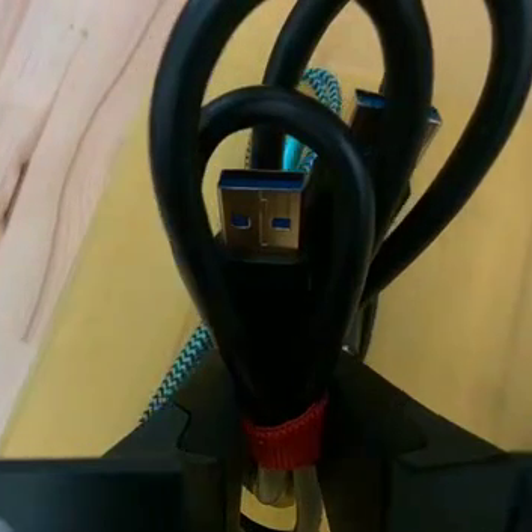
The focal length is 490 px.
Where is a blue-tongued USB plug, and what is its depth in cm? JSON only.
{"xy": [264, 216], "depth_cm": 8.0}
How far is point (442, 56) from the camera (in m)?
0.17
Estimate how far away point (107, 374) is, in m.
0.16
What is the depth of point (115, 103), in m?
0.19
